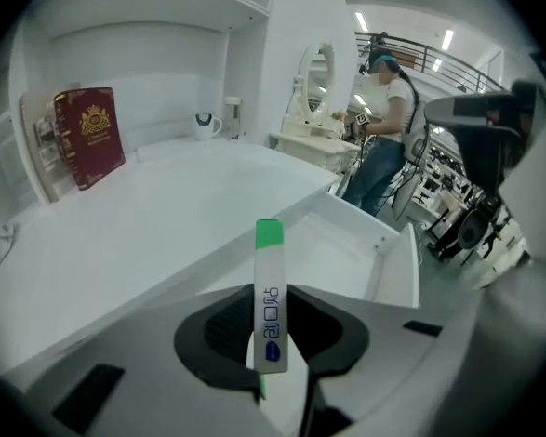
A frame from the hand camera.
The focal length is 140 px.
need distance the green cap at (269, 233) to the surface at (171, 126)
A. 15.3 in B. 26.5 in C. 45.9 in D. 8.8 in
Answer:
B.
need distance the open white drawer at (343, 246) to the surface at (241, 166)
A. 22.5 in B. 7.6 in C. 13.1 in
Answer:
C.
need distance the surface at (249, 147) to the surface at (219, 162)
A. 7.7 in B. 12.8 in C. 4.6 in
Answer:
A.
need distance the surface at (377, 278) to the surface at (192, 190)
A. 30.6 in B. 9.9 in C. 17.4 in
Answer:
C.
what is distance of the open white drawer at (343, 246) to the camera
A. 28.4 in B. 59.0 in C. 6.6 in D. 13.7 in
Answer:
D.
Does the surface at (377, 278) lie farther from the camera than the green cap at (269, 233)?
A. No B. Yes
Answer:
B.
